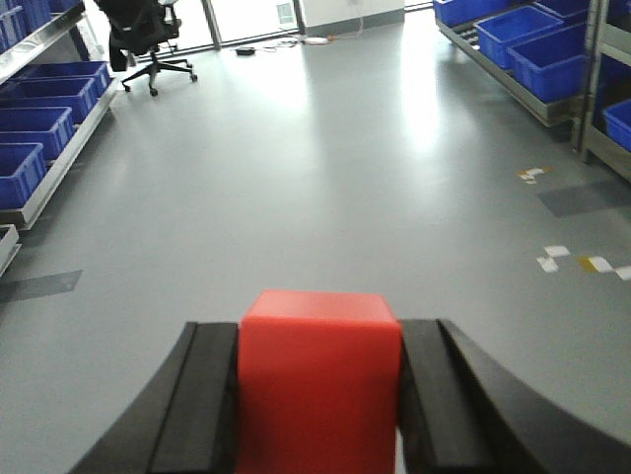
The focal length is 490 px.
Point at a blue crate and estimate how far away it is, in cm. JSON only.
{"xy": [525, 24], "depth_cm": 261.0}
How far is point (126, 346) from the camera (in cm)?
161.5
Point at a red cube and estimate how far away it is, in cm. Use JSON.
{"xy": [320, 353], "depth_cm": 9.6}
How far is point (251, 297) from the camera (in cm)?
169.8
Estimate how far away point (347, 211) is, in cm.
202.6
